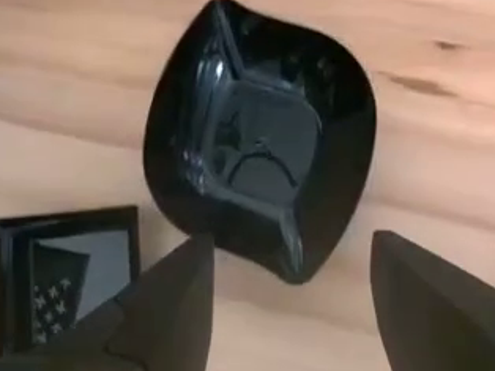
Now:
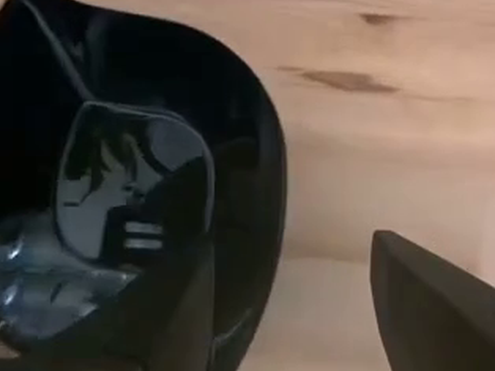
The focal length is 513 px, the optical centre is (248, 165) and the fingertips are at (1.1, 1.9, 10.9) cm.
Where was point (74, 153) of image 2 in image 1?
[227, 114]
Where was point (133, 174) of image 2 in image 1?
[263, 132]
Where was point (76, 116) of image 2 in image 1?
[233, 88]
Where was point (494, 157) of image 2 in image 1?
out of view
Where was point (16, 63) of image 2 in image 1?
[203, 50]
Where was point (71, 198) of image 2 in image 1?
[221, 144]
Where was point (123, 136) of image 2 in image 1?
[261, 106]
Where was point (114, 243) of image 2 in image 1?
[245, 177]
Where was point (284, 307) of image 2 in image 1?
[357, 239]
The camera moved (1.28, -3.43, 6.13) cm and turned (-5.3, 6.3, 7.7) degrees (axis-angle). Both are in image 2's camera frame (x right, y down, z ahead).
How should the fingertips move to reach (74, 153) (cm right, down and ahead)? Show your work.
In image 1: (227, 114)
Lens distortion: small
With the camera's turn undone = (227, 114) rotated by (5.3, -6.3, -7.7) degrees = (159, 72)
Disparity in x = 159 - 74 = 85 px
Pixels from centre = 159 - 248 = -89 px
Depth = (focal length * move right - pixels from centre * move ahead) / disparity = (513 * 1.28 - (-89) * 6.13) / 85 = (656.64 - (-545.57)) / 85 = 1202.21 / 85 = 14.1 cm
Right of the camera = (x - centre x) * depth / focal length = (74 - 248) * 14.1 / 513 = -4.8 cm
Down from the camera = (y - centre y) * depth / focal length = (153 - 165) * 14.1 / 513 = -0.3 cm
From the fingertips = (right, down, depth) - fingertips = (-4.8, -0.3, 14.1) - (1.1, 1.9, 10.9) = (-5.9, -2.2, 3.2) cm
Between the fingers? no
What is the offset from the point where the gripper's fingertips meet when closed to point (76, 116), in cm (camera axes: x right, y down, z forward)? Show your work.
In image 1: (233, 88)
Lens distortion: small
With the camera's turn undone = (233, 88) rotated by (5.3, -6.3, -7.7) degrees = (162, 44)
Disparity in x = 162 - 76 = 86 px
Pixels from centre = 162 - 248 = -86 px
Depth = (focal length * move right - pixels from centre * move ahead) / disparity = (513 * 1.28 - (-86) * 6.13) / 86 = (656.64 - (-527.18)) / 86 = 1183.82 / 86 = 13.8 cm
Right of the camera = (x - centre x) * depth / focal length = (76 - 248) * 13.8 / 513 = -4.6 cm
Down from the camera = (y - centre y) * depth / focal length = (116 - 165) * 13.8 / 513 = -1.3 cm
From the fingertips = (right, down, depth) - fingertips = (-4.6, -1.3, 13.8) - (1.1, 1.9, 10.9) = (-5.7, -3.2, 2.9) cm
Between the fingers? no
